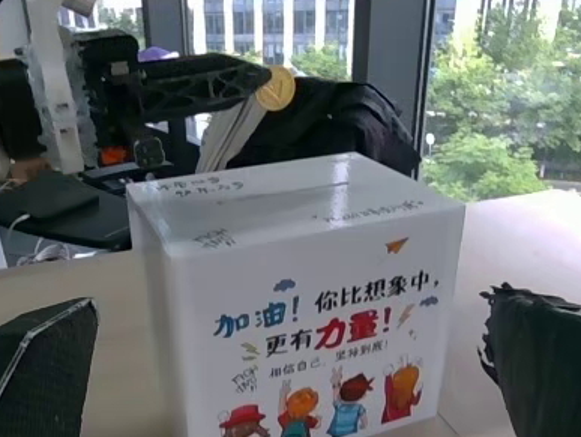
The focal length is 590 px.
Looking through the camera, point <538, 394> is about 0.09 meters away.
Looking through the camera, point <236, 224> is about 0.33 meters away.
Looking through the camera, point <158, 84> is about 0.29 meters away.
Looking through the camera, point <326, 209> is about 0.35 meters away.
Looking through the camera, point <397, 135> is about 1.10 meters away.
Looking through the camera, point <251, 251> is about 0.31 meters away.
